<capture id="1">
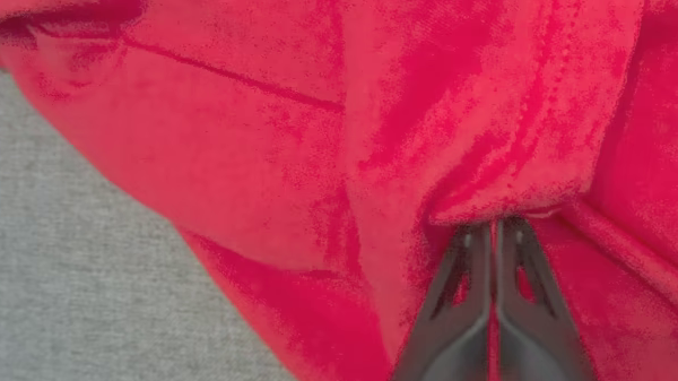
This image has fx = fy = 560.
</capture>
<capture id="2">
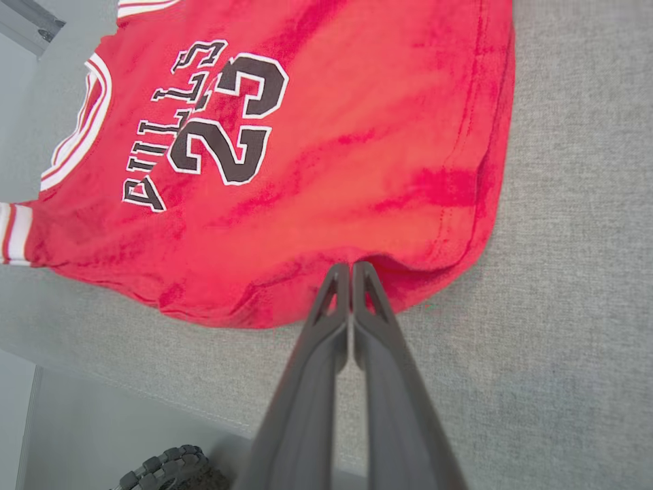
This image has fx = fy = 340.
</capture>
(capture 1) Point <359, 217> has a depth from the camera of 0.108 metres.
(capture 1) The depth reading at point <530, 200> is 0.099 metres.
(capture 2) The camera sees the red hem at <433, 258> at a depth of 0.166 metres.
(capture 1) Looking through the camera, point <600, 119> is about 0.101 metres away.
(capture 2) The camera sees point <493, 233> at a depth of 0.167 metres.
